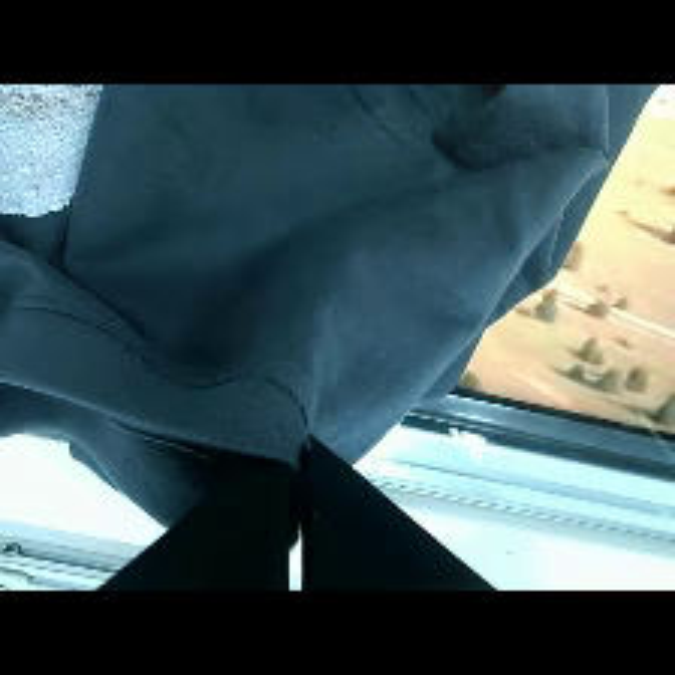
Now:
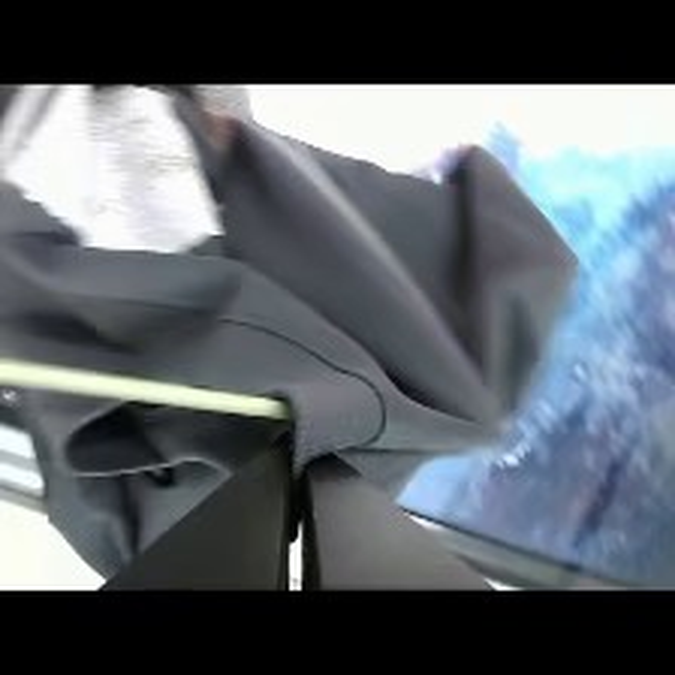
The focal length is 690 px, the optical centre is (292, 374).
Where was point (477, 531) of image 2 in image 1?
[582, 417]
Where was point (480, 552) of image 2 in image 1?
[587, 441]
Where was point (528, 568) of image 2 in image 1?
[649, 452]
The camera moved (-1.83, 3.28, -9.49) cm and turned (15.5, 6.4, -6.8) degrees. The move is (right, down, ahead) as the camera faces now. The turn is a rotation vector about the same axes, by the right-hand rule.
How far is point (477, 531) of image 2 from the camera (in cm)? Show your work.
Same point in image 1: (582, 417)
Lens distortion: small
With the camera's turn undone = (582, 417) rotated by (-15.5, -6.4, 6.8) degrees = (491, 638)
Parallax in y = 638 − 531 = 107 px
Pixels from centre = 638 − 374 = 264 px
Depth = (focal length × move down − pixels from centre × move ahead) / parallax = (690 × 3.28 − 264 × (-9.49)) / 107 = (2263.2 − (-2505.36)) / 107 = 4768.56 / 107 = 44.6 cm
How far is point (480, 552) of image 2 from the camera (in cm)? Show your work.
Same point in image 1: (587, 441)
Lens distortion: small
With the camera's turn undone = (587, 441) rotated by (-15.5, -6.4, 6.8) degrees = (495, 664)
Parallax in y = 664 − 552 = 112 px
Pixels from centre = 664 − 374 = 290 px
Depth = (focal length × move down − pixels from centre × move ahead) / parallax = (690 × 3.28 − 290 × (-9.49)) / 112 = (2263.2 − (-2752.1)) / 112 = 5015.3 / 112 = 44.8 cm
